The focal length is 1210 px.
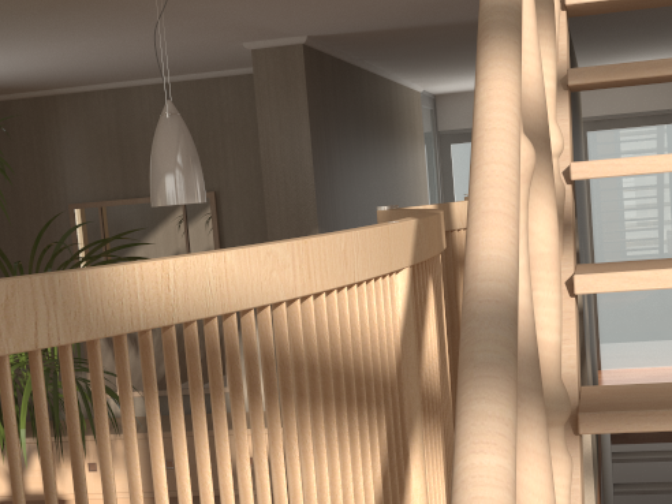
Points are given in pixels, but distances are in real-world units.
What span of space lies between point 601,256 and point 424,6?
546 centimetres

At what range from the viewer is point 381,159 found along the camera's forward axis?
297 inches

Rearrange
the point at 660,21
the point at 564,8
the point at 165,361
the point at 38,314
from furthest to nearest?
the point at 660,21, the point at 564,8, the point at 165,361, the point at 38,314

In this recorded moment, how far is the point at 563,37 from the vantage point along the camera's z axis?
238 centimetres

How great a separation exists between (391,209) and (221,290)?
112 cm

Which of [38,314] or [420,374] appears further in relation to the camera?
[420,374]

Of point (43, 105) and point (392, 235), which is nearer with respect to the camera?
point (392, 235)

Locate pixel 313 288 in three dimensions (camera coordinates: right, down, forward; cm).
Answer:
(-2, 3, 109)

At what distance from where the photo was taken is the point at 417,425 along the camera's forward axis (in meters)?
1.35

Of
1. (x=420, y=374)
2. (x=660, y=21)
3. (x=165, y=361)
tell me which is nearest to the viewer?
(x=165, y=361)

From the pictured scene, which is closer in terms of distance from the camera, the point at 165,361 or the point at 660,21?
the point at 165,361

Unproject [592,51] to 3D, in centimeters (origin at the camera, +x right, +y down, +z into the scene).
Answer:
(159, -124, 760)

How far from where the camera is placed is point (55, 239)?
7192mm

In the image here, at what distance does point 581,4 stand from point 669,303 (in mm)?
7934

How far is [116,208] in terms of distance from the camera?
708 centimetres

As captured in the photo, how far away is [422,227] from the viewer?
1.42 meters

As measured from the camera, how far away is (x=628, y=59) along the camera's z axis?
8422 mm

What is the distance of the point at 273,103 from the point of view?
5751 mm

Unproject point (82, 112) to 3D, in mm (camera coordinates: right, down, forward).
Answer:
(-1475, -807, 7101)

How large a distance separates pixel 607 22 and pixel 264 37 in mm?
1791

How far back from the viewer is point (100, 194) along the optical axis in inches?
280

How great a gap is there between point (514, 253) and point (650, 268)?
3.32 ft

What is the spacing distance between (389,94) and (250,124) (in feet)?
4.66
